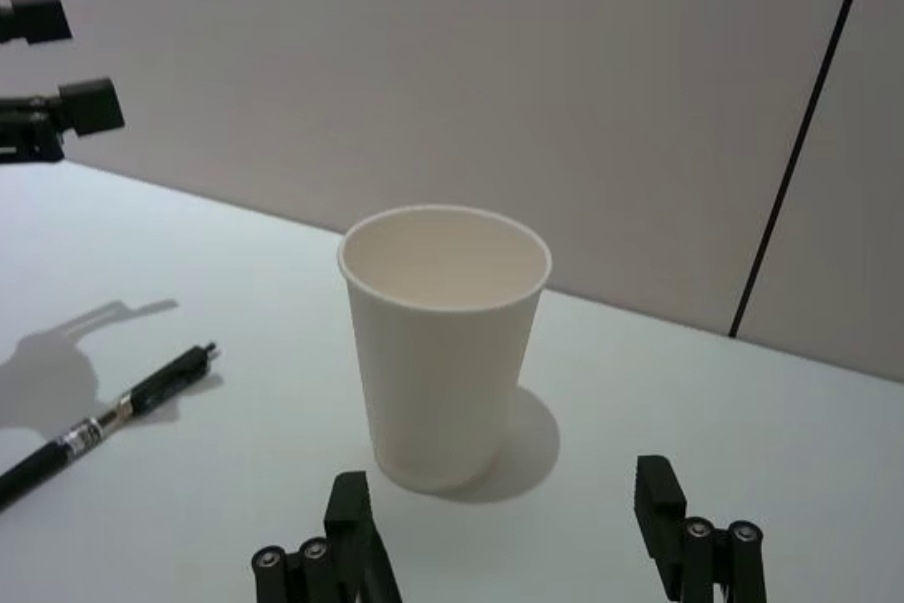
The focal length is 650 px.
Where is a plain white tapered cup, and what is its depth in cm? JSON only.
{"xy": [444, 345], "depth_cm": 24.7}
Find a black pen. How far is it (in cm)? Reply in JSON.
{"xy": [93, 426], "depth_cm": 31.4}
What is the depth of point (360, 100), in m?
0.454
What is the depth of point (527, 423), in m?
0.360
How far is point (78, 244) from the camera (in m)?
0.472
